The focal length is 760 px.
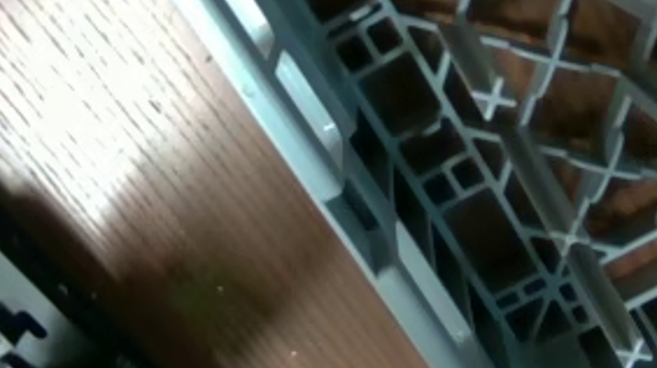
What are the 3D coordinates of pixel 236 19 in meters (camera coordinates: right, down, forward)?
(-0.025, -0.045, 0.206)

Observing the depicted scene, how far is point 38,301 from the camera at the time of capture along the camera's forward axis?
322 mm

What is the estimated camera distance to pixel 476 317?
12.21 inches

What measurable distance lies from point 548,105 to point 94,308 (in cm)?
21.8

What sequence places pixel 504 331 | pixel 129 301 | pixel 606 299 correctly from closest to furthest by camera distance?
pixel 606 299
pixel 504 331
pixel 129 301

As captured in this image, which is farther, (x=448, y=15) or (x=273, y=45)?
(x=448, y=15)

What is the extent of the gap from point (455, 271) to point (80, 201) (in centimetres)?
16.3

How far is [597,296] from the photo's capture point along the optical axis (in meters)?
0.27

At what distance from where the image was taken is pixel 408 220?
0.935 ft

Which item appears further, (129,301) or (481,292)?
(129,301)

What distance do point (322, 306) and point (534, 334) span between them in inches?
3.81

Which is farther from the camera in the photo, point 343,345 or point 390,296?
point 343,345

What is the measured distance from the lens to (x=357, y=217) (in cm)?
23.3

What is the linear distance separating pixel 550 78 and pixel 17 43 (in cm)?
21.0

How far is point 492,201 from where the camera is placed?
1.040 ft

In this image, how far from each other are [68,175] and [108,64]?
0.05 meters

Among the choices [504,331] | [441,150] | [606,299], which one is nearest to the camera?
[606,299]

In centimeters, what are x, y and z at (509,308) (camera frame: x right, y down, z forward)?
(8.0, 5.5, 33.4)

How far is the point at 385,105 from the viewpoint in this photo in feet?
0.98

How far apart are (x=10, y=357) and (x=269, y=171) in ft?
0.44

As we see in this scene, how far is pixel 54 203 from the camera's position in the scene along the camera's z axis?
33.5 cm

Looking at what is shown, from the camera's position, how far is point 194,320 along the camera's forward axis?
359 millimetres

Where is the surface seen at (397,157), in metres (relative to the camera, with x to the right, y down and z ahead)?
(0.028, -0.011, 0.303)
